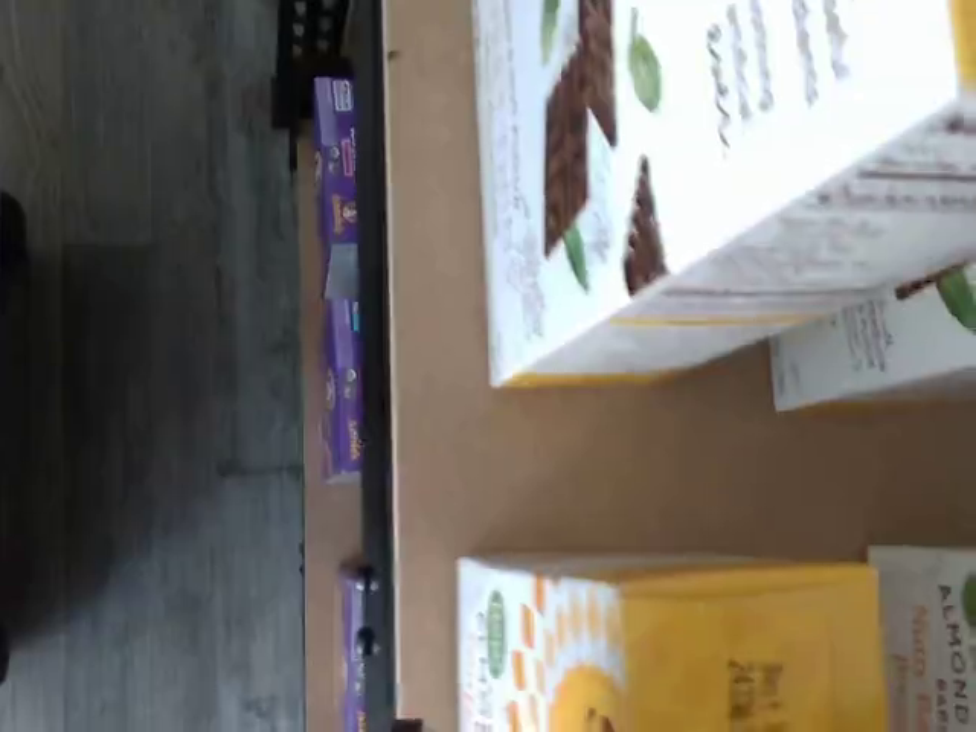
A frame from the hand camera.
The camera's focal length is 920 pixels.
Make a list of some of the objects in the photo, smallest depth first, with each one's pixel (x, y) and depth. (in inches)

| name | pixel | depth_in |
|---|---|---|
| yellow and white box | [688, 645] | 5.4 |
| white almond bar box | [667, 185] | 6.0 |
| white almond bar box | [912, 340] | 9.2 |
| white almond bar box | [927, 597] | 10.9 |
| purple box | [342, 420] | 28.1 |
| purple box | [334, 113] | 29.3 |

